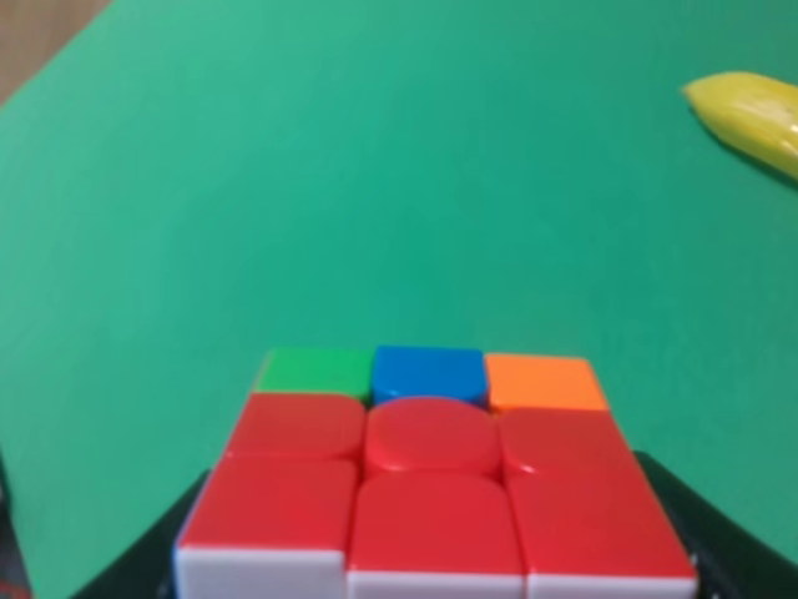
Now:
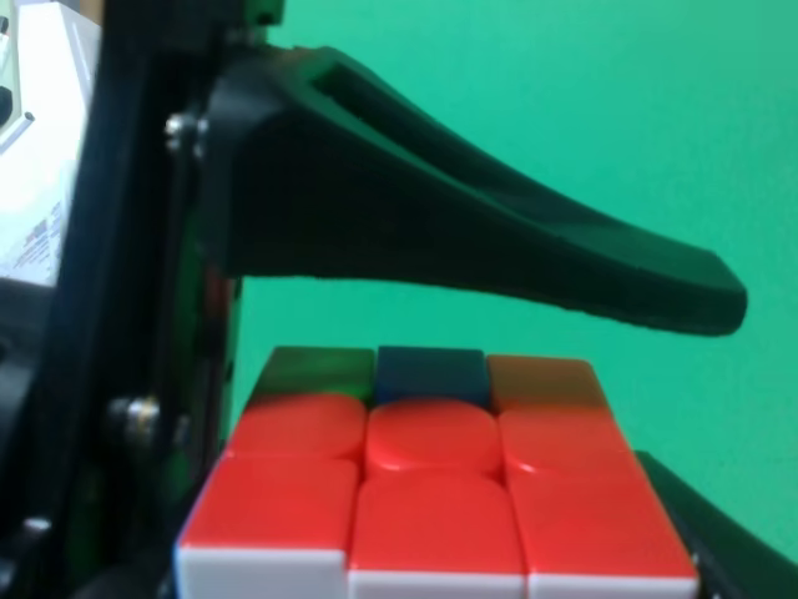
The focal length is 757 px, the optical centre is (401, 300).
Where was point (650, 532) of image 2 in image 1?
moved
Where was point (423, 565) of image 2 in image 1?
moved
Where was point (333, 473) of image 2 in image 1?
moved
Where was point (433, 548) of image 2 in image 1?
moved
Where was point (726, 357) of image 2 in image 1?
hidden
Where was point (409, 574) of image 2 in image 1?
moved
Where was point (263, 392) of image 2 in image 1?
on the gripper
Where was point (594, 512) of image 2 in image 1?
moved
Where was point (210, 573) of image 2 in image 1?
moved
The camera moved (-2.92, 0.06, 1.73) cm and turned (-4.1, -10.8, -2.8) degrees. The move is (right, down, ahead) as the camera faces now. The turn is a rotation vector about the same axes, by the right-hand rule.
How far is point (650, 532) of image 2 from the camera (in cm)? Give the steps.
In image 1: it moved, so can't triangulate
Depth ≈ 8.1 cm
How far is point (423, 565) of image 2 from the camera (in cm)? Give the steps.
In image 1: it moved, so can't triangulate
Depth ≈ 7.5 cm
